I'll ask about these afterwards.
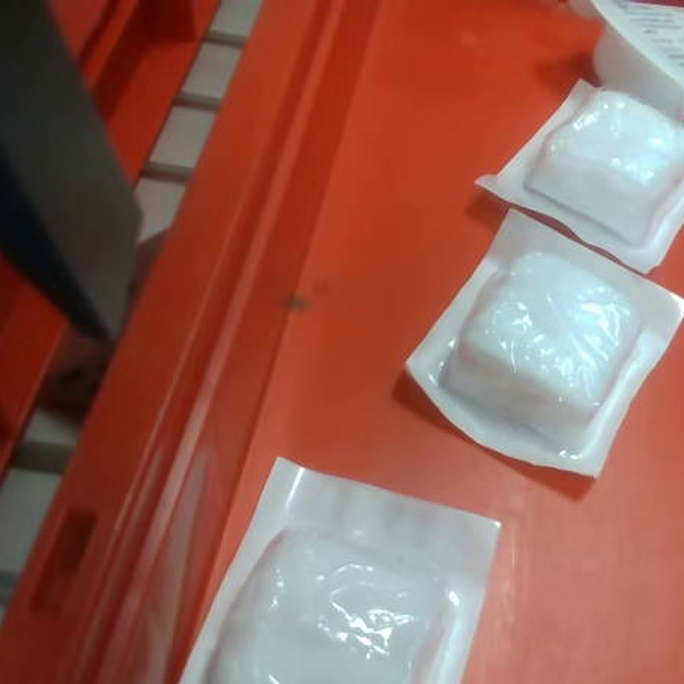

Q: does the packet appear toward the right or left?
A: Right.
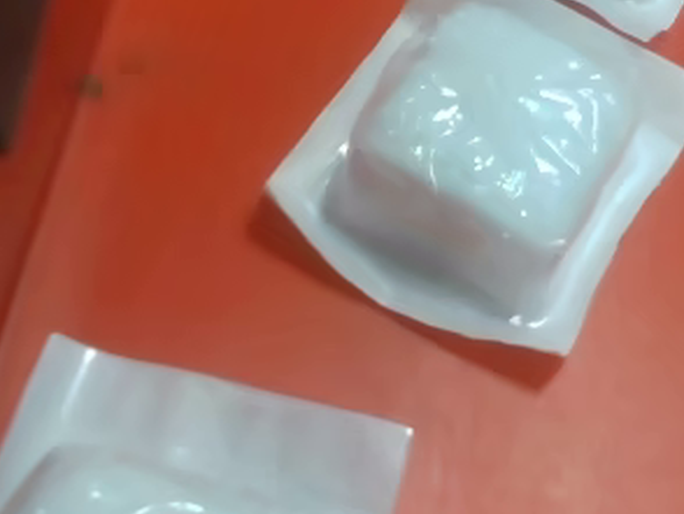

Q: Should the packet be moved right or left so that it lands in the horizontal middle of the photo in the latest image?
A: Left.
